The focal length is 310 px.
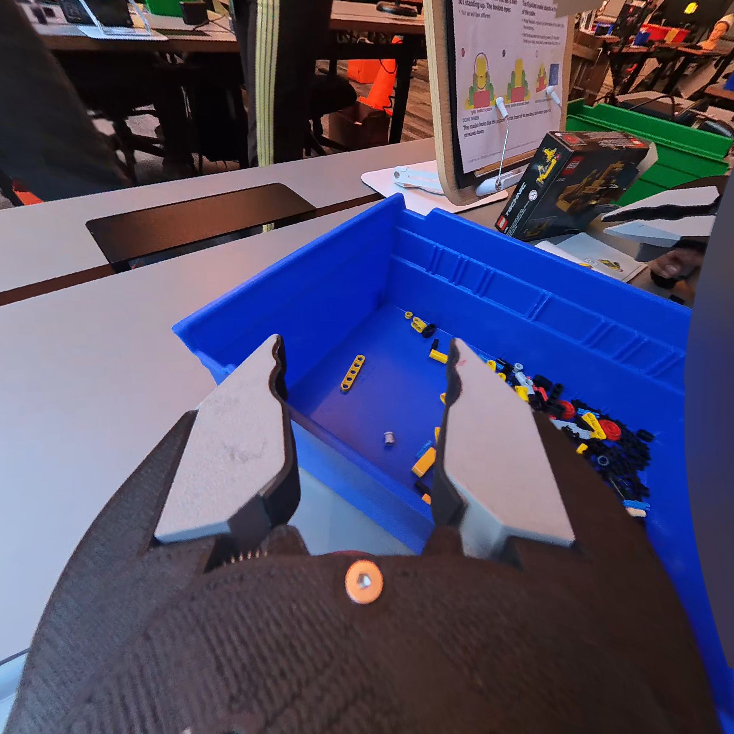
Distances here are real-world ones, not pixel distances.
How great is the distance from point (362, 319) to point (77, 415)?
227mm

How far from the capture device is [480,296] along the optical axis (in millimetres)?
257

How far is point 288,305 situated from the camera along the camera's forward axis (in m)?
0.200

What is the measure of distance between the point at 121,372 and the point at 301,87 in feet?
3.179

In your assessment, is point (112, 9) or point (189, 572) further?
point (112, 9)

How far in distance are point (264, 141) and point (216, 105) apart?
1.301 metres

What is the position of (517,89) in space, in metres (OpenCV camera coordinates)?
(0.187, -0.344, 0.382)

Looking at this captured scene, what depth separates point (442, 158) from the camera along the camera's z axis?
0.330 m

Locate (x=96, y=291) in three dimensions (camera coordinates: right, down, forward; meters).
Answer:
(-0.251, -0.070, 0.289)

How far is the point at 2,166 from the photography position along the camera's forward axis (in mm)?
759

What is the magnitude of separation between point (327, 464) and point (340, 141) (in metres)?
2.799

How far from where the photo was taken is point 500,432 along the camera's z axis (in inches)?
3.24

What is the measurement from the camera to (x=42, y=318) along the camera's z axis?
0.263 metres

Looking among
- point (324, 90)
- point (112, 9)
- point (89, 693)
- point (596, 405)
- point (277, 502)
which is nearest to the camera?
point (89, 693)

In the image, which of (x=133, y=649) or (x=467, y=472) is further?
(x=467, y=472)

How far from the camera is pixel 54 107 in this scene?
693 millimetres

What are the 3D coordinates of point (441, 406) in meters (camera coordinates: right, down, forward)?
(0.060, 0.031, 0.247)

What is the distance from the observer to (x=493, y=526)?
0.205ft

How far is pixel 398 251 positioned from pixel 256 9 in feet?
2.536

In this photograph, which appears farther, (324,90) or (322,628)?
(324,90)

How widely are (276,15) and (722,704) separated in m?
1.109

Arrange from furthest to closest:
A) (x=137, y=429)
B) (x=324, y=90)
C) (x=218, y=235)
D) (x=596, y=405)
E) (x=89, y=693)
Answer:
(x=324, y=90), (x=218, y=235), (x=596, y=405), (x=137, y=429), (x=89, y=693)

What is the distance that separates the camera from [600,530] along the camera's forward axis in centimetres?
6.1
